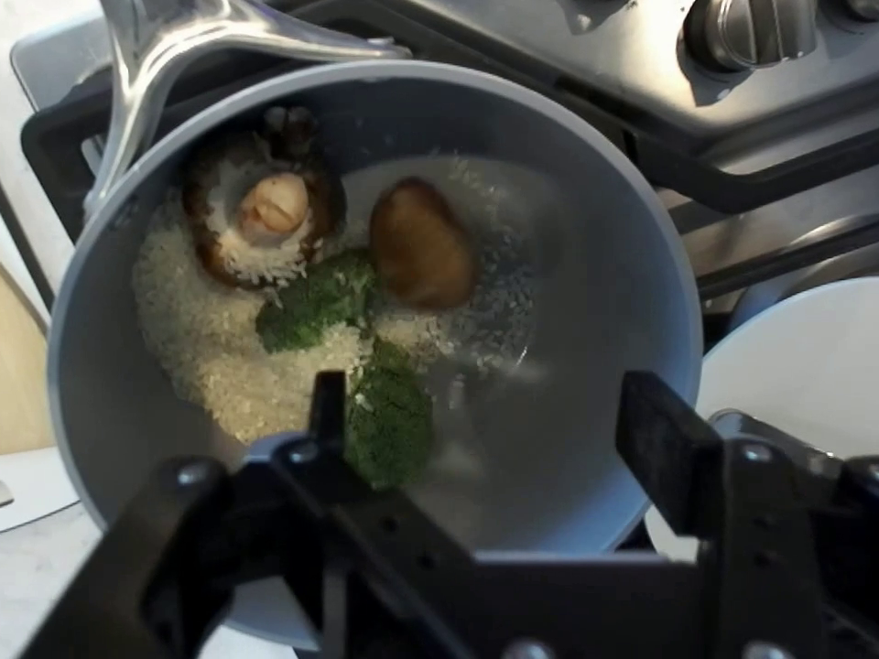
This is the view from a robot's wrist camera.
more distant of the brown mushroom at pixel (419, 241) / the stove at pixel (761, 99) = stove
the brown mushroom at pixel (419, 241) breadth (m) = 0.041
